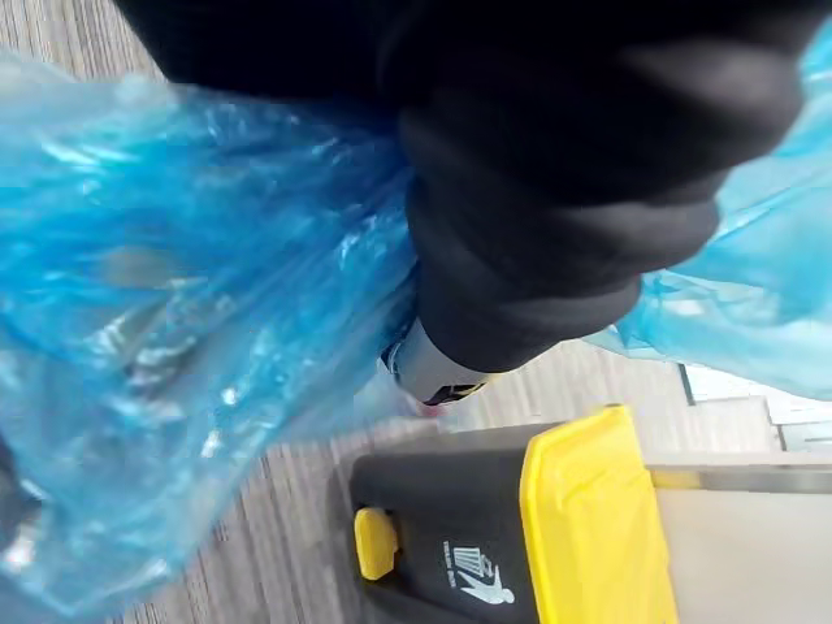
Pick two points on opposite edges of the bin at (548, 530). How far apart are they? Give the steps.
Real size ≈ 50.9 cm
Edges: (358, 562), (657, 513)
Size in the image = √((657 − 358)² + (562 − 513)²) = 303 px
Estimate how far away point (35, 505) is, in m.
0.142
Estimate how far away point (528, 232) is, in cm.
6.4
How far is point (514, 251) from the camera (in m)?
0.069
